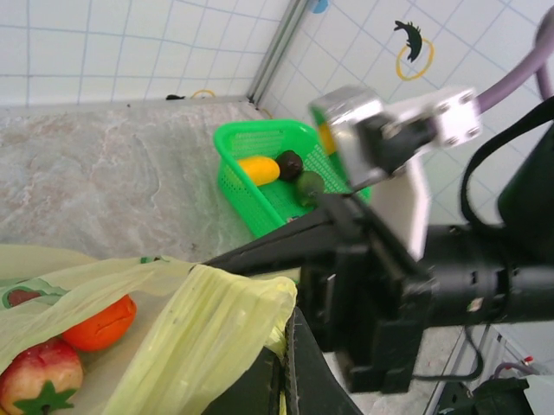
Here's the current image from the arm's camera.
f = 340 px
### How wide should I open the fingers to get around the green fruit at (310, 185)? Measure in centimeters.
5.5 centimeters

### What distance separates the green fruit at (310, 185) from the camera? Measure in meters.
0.643 meters

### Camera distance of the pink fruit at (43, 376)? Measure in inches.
11.0 inches

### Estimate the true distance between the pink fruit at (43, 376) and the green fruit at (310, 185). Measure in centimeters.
48.3 centimeters

